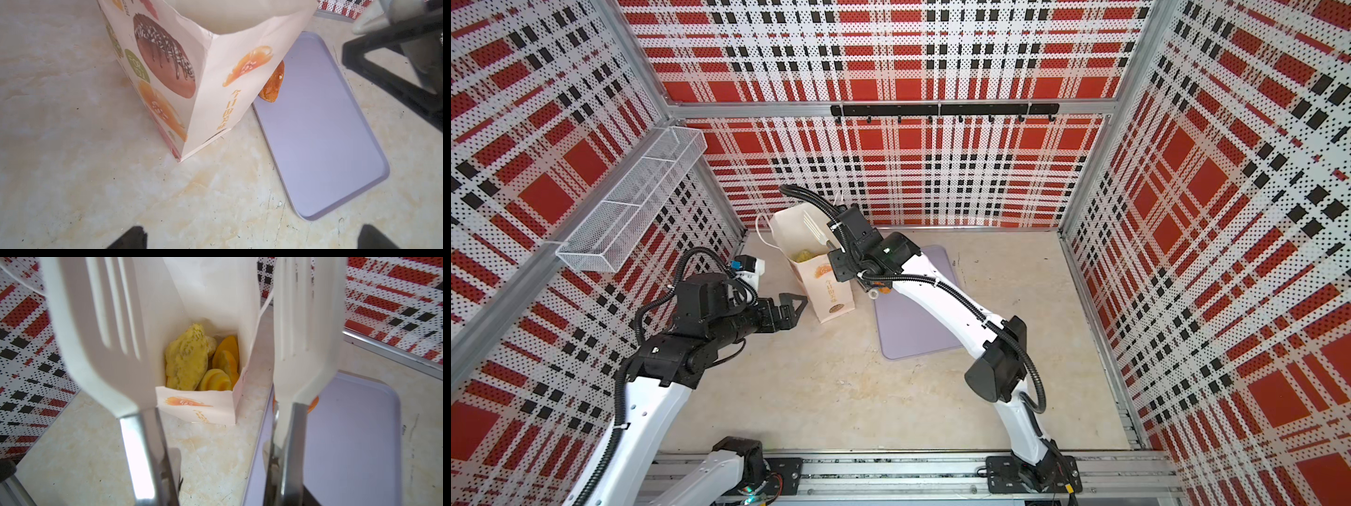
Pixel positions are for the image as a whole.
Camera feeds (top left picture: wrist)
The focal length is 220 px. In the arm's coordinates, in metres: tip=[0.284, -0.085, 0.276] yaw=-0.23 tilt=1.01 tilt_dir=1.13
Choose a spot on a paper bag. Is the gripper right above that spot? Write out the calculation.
Paper bag: pixel (172, 63)
Where the gripper would land: (191, 243)
Gap right in the image: about -0.050 m
Gap up in the image: about 0.118 m
Image right, in the arm's axes = (cos(yaw), sin(yaw)) = (cos(-0.23), sin(-0.23)) = (0.974, -0.228)
Image up, in the arm's axes = (-sin(yaw), cos(yaw)) = (0.228, 0.974)
Move = gap right * image right + gap up * image up = -0.050 * (0.974, -0.228) + 0.118 * (0.228, 0.974) = (-0.022, 0.126) m
New position = tip + move = (0.284, -0.085) + (-0.022, 0.126) = (0.262, 0.041) m
Distance to move = sqrt((-0.022)^2 + 0.126^2) = 0.128 m
Lined up (within 0.02 m)? 0.128 >= 0.02, so no
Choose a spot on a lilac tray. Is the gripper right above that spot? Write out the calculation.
Lilac tray: pixel (324, 138)
Where the gripper would land: (191, 243)
Gap right in the image: about 0.254 m
Gap up in the image: about 0.184 m
Image right, in the arm's axes = (cos(yaw), sin(yaw)) = (cos(-0.23), sin(-0.23)) = (0.974, -0.228)
Image up, in the arm's axes = (-sin(yaw), cos(yaw)) = (0.228, 0.974)
Move = gap right * image right + gap up * image up = 0.254 * (0.974, -0.228) + 0.184 * (0.228, 0.974) = (0.289, 0.121) m
New position = tip + move = (0.284, -0.085) + (0.289, 0.121) = (0.573, 0.036) m
Distance to move = sqrt(0.289^2 + 0.121^2) = 0.313 m
Lined up (within 0.02 m)? 0.313 >= 0.02, so no
